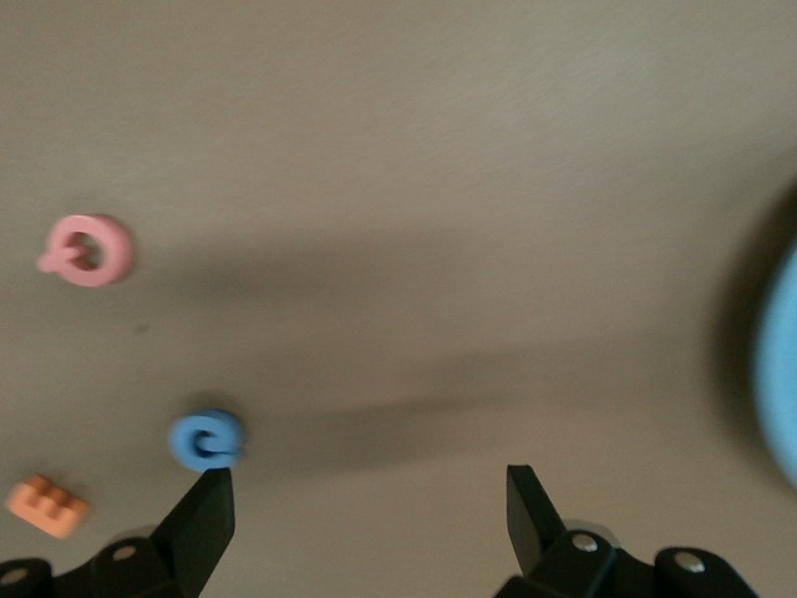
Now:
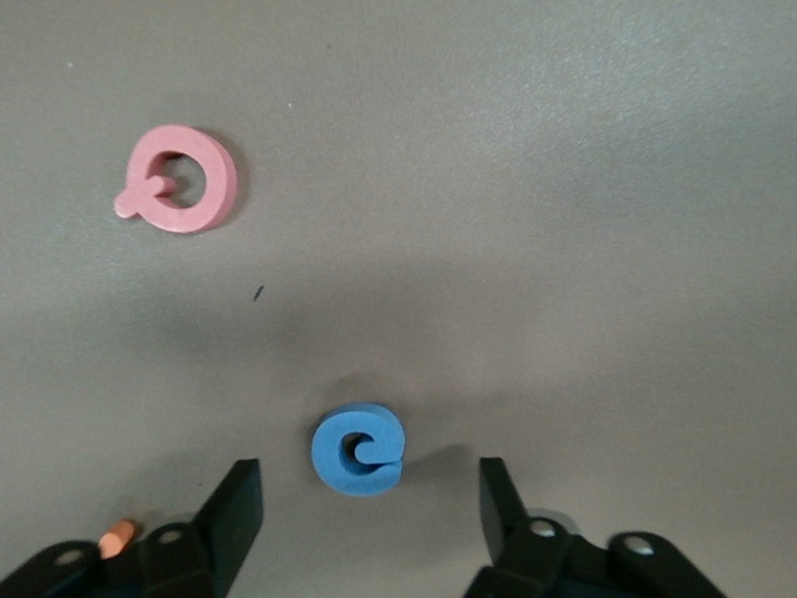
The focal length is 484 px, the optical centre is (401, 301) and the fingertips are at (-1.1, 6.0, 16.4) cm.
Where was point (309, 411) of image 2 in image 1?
[173, 411]
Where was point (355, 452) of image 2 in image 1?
[200, 443]
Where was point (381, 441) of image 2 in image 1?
[220, 437]
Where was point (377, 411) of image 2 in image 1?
[219, 417]
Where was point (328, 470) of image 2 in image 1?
[180, 453]
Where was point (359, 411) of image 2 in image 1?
[204, 416]
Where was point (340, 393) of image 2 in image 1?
[196, 400]
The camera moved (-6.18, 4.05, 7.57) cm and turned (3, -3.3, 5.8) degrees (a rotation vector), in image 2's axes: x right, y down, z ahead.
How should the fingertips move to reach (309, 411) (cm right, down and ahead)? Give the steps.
In image 1: (173, 411)
Lens distortion: small
Without the rotation = (173, 411) rotated by (-3, 3.3, -5.8) degrees = (216, 456)
Disparity in x = 216 − 309 = -93 px
Pixels from centre = 216 − 401 = -185 px
Depth = (focal length × move right − pixels from centre × move ahead) ÷ disparity = (484 × (-6.18) − (-185) × 7.57) ÷ (-93) = (-2991.12 − (-1400.45)) ÷ (-93) = -1590.67 ÷ (-93) = 17.1 cm
Right of the camera = (x − centre x) × depth ÷ focal length = (309 − 401) × 17.1 ÷ 484 = -3.3 cm
Down from the camera = (y − centre y) × depth ÷ focal length = (411 − 301) × 17.1 ÷ 484 = 3.9 cm
From the fingertips = (right, down, depth) − fingertips = (-3.3, 3.9, 17.1) − (-1.1, 6.0, 16.4) = (-2.2, -2.1, 0.7) cm
Is that point where the fingertips would close? no
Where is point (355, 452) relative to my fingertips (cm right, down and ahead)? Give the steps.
In image 1: (200, 443)
Lens distortion: small
Without the rotation = (200, 443) rotated by (-3, 3.3, -5.8) degrees = (245, 486)
Disparity in x = 245 − 355 = -110 px
Pixels from centre = 245 − 401 = -156 px
Depth = (focal length × move right − pixels from centre × move ahead) ÷ disparity = (484 × (-6.18) − (-156) × 7.57) ÷ (-110) = (-2991.12 − (-1180.92)) ÷ (-110) = -1810.2 ÷ (-110) = 16.5 cm
Right of the camera = (x − centre x) × depth ÷ focal length = (355 − 401) × 16.5 ÷ 484 = -1.6 cm
Down from the camera = (y − centre y) × depth ÷ focal length = (452 − 301) × 16.5 ÷ 484 = 5.1 cm
From the fingertips = (right, down, depth) − fingertips = (-1.6, 5.1, 16.5) − (-1.1, 6.0, 16.4) = (-0.5, -0.9, 0.1) cm
Is that point where the fingertips would close? yes
